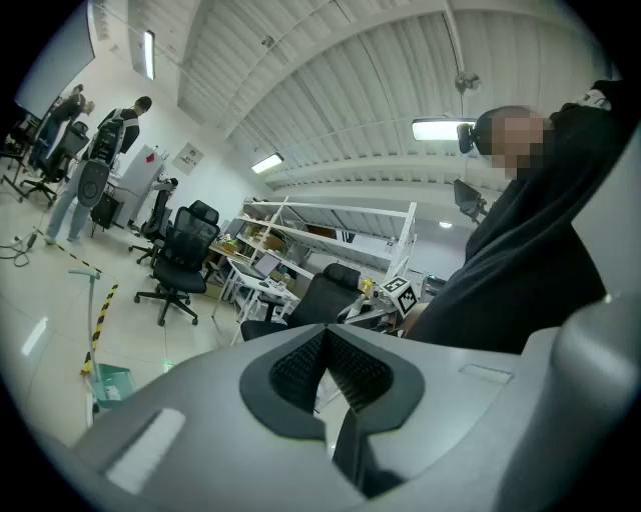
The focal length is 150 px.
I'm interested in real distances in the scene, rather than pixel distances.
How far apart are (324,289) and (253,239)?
2.056 meters

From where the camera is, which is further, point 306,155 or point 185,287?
point 306,155

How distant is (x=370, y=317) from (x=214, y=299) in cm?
247.7

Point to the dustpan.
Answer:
(110, 382)

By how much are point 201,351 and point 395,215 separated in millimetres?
2141

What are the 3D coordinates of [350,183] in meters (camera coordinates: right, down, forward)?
(0.527, -1.355, 2.782)

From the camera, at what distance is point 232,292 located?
2213mm

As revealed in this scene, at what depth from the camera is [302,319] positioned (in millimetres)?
1282

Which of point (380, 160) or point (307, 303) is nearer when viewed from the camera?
point (307, 303)

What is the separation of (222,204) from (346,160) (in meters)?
3.078

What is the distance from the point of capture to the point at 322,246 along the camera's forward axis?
2196mm

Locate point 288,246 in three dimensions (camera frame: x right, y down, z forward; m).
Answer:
(-0.653, -0.116, 2.846)

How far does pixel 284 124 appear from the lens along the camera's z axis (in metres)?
2.083

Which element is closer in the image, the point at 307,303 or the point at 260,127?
the point at 307,303

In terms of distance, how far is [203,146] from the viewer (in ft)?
8.220

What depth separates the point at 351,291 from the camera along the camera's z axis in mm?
1235

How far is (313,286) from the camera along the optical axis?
1.399 m

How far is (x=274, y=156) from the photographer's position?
93.70 inches
